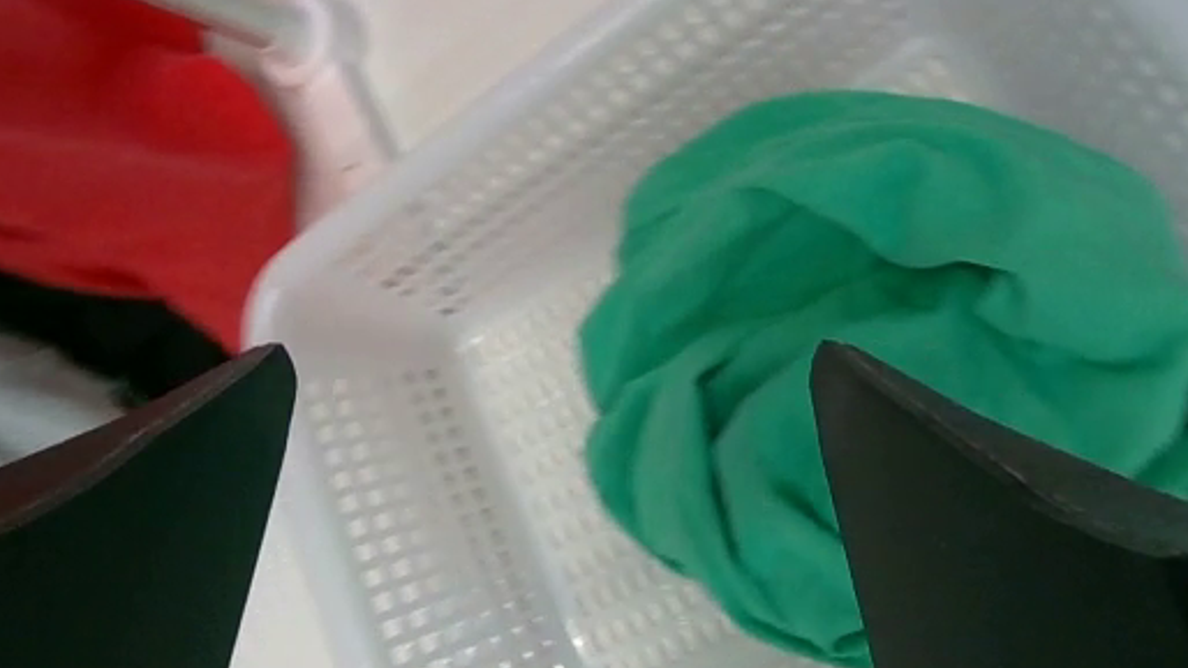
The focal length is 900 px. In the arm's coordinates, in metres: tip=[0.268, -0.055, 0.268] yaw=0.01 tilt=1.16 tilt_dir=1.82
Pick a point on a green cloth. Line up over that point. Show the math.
Green cloth: pixel (953, 239)
Spot straight below the gripper: (779, 407)
Gap right in the image ≈ 0.053 m
Gap up in the image ≈ 0.042 m
Image right, in the arm's axes = (cos(yaw), sin(yaw)) = (cos(0.01), sin(0.01)) = (1.000, 0.010)
Image up, in the arm's axes = (-sin(yaw), cos(yaw)) = (-0.010, 1.000)
Move = gap right * image right + gap up * image up = 0.053 * (1.000, 0.010) + 0.042 * (-0.010, 1.000) = (0.053, 0.043) m
Goal = tip + move = (0.268, -0.055) + (0.053, 0.043) = (0.321, -0.012) m
Distance to move = sqrt(0.053^2 + 0.043^2) = 0.068 m
Lined up before moving (within 0.02 m)? 0.068 >= 0.02, so no
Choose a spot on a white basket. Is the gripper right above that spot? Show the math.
White basket: pixel (525, 664)
Spot straight below the gripper: (779, 407)
Gap right in the image ≈ -0.138 m
Gap up in the image ≈ -0.102 m
Image right, in the arm's axes = (cos(yaw), sin(yaw)) = (cos(0.01), sin(0.01)) = (1.000, 0.010)
Image up, in the arm's axes = (-sin(yaw), cos(yaw)) = (-0.010, 1.000)
Move = gap right * image right + gap up * image up = -0.138 * (1.000, 0.010) + (-0.102) * (-0.010, 1.000) = (-0.137, -0.103) m
Goal = tip + move = (0.268, -0.055) + (-0.137, -0.103) = (0.131, -0.158) m
Distance to move = sqrt((-0.137)^2 + (-0.103)^2) = 0.171 m
Lined up (within 0.02 m)? 0.171 >= 0.02, so no
